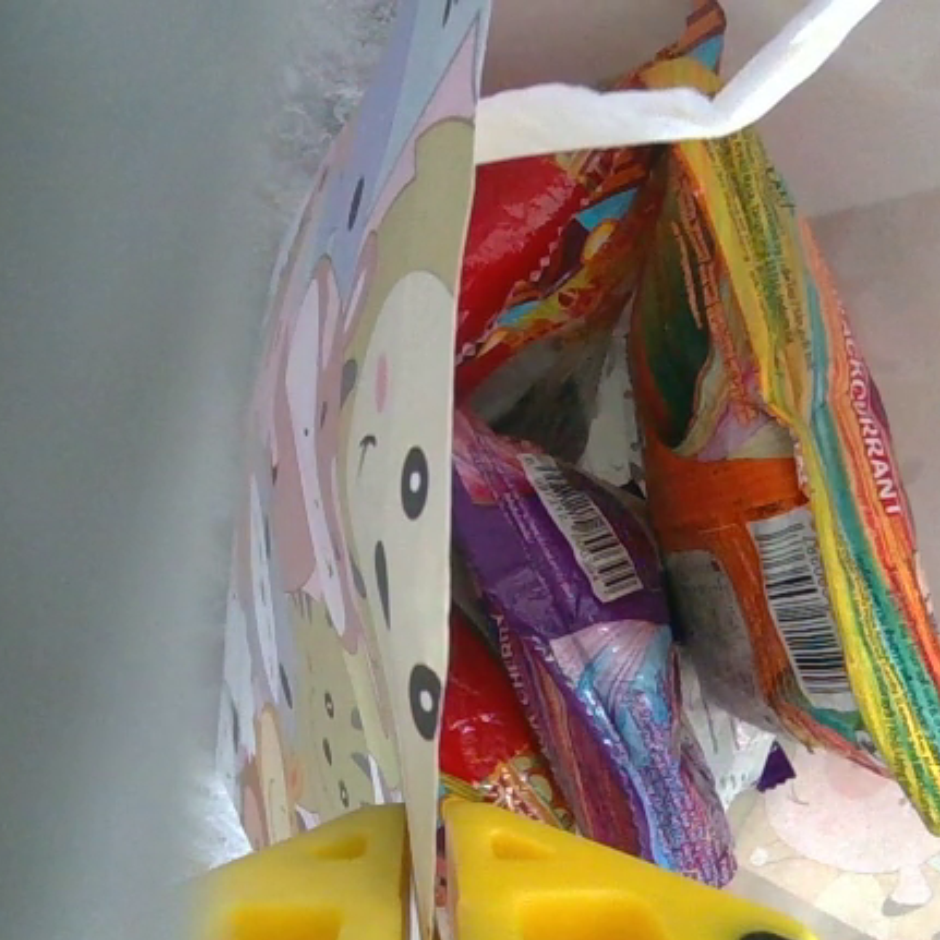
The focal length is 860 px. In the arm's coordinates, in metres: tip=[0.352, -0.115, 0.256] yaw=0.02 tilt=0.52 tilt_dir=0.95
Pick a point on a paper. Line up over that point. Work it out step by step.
Paper: pixel (428, 917)
Spot straight below the gripper: (216, 597)
Gap right in the picture ≈ -0.006 m (as if seen from straight overhead; perspective puts the point's pixel right of the landing spot)
Gap up in the picture ≈ 0.001 m
Picture right, in the arm's axes = (cos(yaw), sin(yaw)) = (cos(0.02), sin(0.02)) = (1.000, 0.020)
Picture up, in the arm's axes = (-sin(yaw), cos(yaw)) = (-0.020, 1.000)
Move = gap right * picture right + gap up * picture up = -0.006 * (1.000, 0.020) + 0.001 * (-0.020, 1.000) = (-0.006, 0.001) m
New position = tip + move = (0.352, -0.115) + (-0.006, 0.001) = (0.346, -0.114) m
Length of the move = sqrt((-0.006)^2 + 0.001^2) = 0.006 m
Already lined up (within 0.02 m)? 0.006 < 0.02, so yes
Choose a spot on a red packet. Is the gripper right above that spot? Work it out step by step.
Red packet: pixel (544, 240)
Spot straight below the gripper: (216, 597)
Gap right in the picture ≈ 0.040 m
Gap up in the picture ≈ 0.082 m
Picture right, in the arm's axes = (cos(yaw), sin(yaw)) = (cos(0.02), sin(0.02)) = (1.000, 0.020)
Picture up, in the arm's axes = (-sin(yaw), cos(yaw)) = (-0.020, 1.000)
Move = gap right * picture right + gap up * picture up = 0.040 * (1.000, 0.020) + 0.082 * (-0.020, 1.000) = (0.038, 0.083) m
New position = tip + move = (0.352, -0.115) + (0.038, 0.083) = (0.390, -0.032) m
Length of the move = sqrt(0.038^2 + 0.083^2) = 0.091 m
Lined up (within 0.02 m)? 0.091 >= 0.02, so no
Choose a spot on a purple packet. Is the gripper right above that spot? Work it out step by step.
Purple packet: pixel (598, 633)
Spot straight below the gripper: (216, 597)
Gap right in the picture ≈ 0.057 m
Gap up in the picture ≈ 0.011 m (as if seen from straight overhead; perspective puts the point's pixel below the landing spot)
Picture right, in the arm's axes = (cos(yaw), sin(yaw)) = (cos(0.02), sin(0.02)) = (1.000, 0.020)
Picture up, in the arm's axes = (-sin(yaw), cos(yaw)) = (-0.020, 1.000)
Move = gap right * picture right + gap up * picture up = 0.057 * (1.000, 0.020) + 0.011 * (-0.020, 1.000) = (0.057, 0.012) m
New position = tip + move = (0.352, -0.115) + (0.057, 0.012) = (0.409, -0.103) m
Length of the move = sqrt(0.057^2 + 0.012^2) = 0.058 m
Lined up (within 0.02 m)? 0.058 >= 0.02, so no
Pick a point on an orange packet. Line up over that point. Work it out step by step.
Orange packet: pixel (794, 480)
Spot straight below the gripper: (216, 597)
Gap right in the picture ≈ 0.078 m
Gap up in the picture ≈ 0.040 m
Picture right, in the arm's axes = (cos(yaw), sin(yaw)) = (cos(0.02), sin(0.02)) = (1.000, 0.020)
Picture up, in the arm's axes = (-sin(yaw), cos(yaw)) = (-0.020, 1.000)
Move = gap right * picture right + gap up * picture up = 0.078 * (1.000, 0.020) + 0.040 * (-0.020, 1.000) = (0.077, 0.042) m
New position = tip + move = (0.352, -0.115) + (0.077, 0.042) = (0.429, -0.073) m
Length of the move = sqrt(0.077^2 + 0.042^2) = 0.088 m
Already lined up (within 0.02 m)? 0.088 >= 0.02, so no
